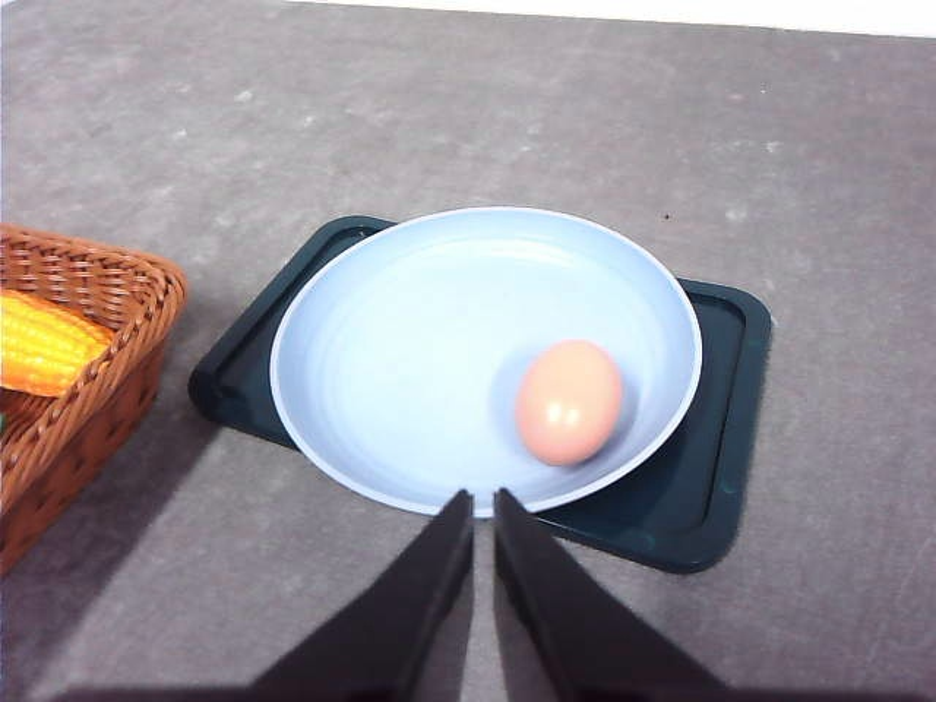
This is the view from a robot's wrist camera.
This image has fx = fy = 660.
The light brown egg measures 0.043 m across.
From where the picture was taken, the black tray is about 0.269 m away.
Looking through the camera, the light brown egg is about 0.267 m away.
